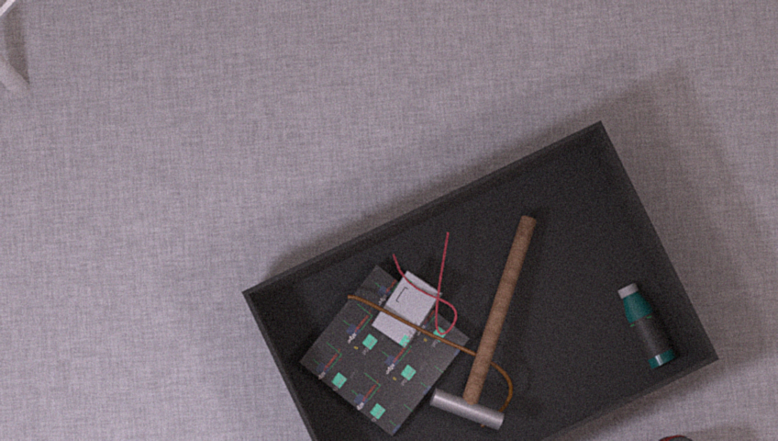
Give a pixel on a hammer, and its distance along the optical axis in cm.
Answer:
(490, 338), 334.7 cm

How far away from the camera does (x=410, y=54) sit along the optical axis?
3.490 meters

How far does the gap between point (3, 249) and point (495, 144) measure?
2.612ft

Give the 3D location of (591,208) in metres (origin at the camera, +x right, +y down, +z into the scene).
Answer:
(0.320, -0.020, 3.459)

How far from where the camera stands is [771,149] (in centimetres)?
347.3

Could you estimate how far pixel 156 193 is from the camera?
11.368ft

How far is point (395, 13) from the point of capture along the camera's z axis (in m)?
3.498

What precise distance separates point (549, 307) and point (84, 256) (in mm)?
736

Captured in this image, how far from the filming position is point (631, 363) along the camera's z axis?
11.258 feet

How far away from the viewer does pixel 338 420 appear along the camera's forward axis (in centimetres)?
342.1

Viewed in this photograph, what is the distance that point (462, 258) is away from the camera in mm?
3450

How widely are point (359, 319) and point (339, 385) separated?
0.107m

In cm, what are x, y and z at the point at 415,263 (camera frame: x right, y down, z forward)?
(4.1, 6.7, 344.9)

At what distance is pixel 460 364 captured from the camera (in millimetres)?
3431

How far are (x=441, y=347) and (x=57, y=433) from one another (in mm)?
616
